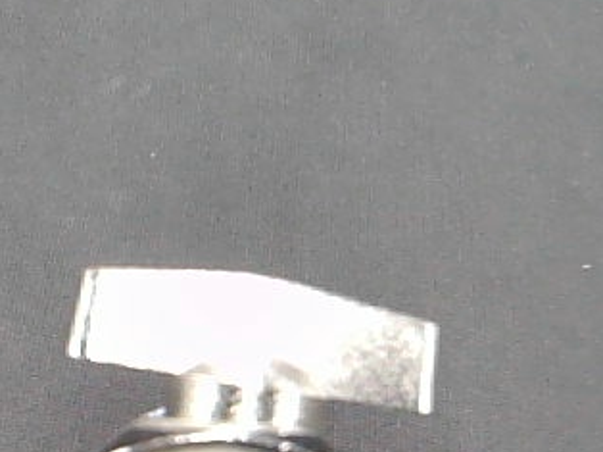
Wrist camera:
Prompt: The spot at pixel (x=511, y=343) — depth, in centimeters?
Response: 45.2cm

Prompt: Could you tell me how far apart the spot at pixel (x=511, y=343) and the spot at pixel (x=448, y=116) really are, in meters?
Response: 0.138m

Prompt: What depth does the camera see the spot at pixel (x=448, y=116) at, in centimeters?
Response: 52.8cm

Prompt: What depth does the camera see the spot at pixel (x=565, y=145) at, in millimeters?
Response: 525mm

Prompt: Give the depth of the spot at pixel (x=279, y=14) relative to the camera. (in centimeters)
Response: 56.0cm

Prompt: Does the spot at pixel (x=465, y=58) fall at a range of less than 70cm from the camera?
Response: yes

